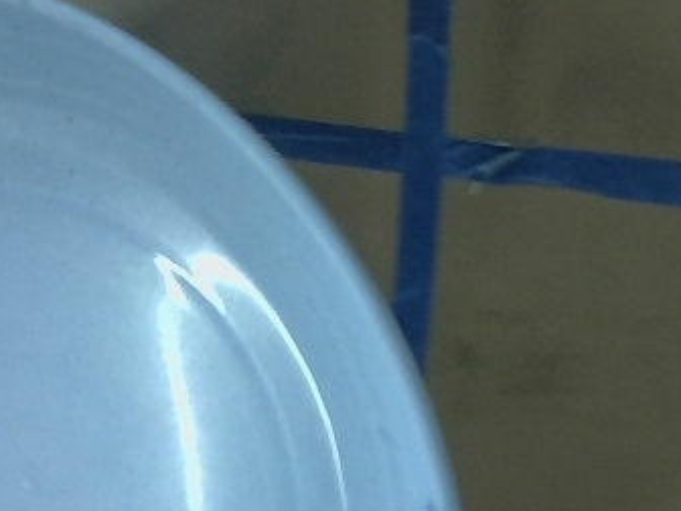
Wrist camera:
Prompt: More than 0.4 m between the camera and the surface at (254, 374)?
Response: No.

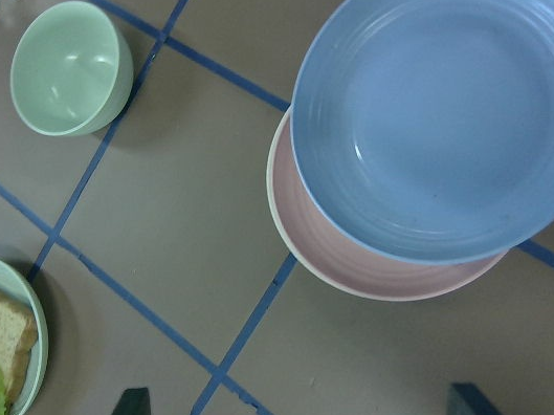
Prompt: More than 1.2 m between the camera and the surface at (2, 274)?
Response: No.

